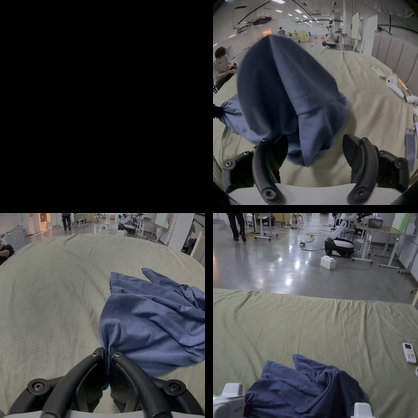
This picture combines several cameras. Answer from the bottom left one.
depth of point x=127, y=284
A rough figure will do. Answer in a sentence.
I'd say 234 millimeters.
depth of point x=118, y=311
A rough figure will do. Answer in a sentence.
I'd say 179 millimeters.
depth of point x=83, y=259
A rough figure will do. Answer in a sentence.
I'd say 331 millimeters.
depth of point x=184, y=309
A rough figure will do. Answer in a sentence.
I'd say 168 millimeters.
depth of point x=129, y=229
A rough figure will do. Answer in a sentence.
I'd say 2406 millimeters.
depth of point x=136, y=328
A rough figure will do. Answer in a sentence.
I'd say 161 millimeters.
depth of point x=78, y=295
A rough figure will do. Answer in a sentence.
Point x=78, y=295 sits about 229 millimeters away.
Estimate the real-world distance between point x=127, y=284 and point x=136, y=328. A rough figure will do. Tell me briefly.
Just about 128 millimeters.
